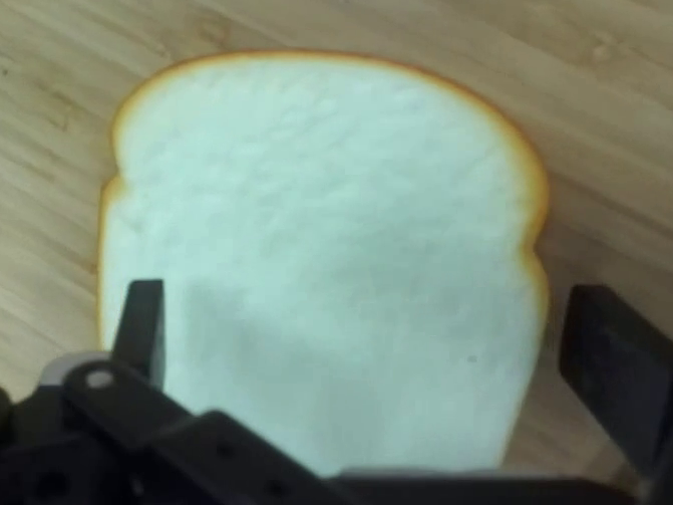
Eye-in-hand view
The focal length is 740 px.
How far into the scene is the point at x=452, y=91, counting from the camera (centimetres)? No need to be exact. Close to 15 cm.
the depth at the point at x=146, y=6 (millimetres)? Estimated at 176 mm.
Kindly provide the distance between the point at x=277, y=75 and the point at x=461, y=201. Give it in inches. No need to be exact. Somewhere around 2 in.
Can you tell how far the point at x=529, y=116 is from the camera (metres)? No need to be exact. That's 0.17 m.
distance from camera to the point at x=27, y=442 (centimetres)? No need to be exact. Estimated at 11 cm.
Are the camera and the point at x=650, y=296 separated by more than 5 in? yes
